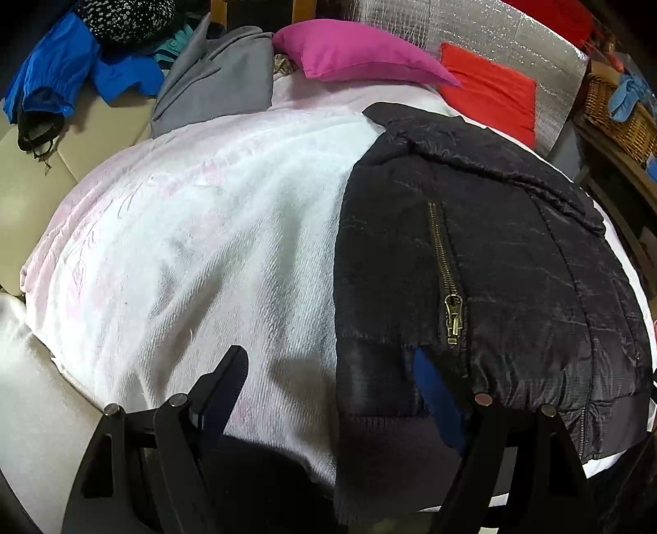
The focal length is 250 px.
the spot at (195, 229) z distance from camera	203 millimetres
the spot at (166, 225) z distance from camera	207 millimetres
the spot at (331, 483) z distance from camera	111 millimetres
the spot at (160, 165) z distance from camera	278 millimetres
the spot at (313, 379) z distance from camera	141 millimetres
the spot at (424, 371) z distance from camera	96 millimetres
lens-to-spot at (291, 327) distance	156 millimetres
range the spot at (313, 379) to the spot at (424, 371)	70 millimetres
